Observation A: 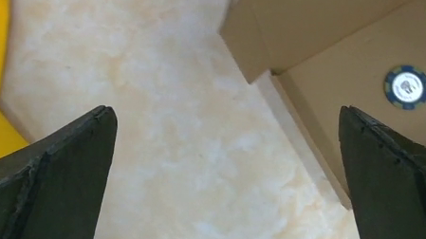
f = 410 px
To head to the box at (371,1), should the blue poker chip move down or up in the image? up
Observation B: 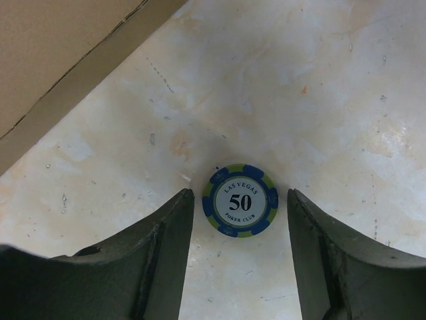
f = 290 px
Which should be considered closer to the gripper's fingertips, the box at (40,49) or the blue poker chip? blue poker chip
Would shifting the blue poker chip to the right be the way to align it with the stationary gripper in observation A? Nope
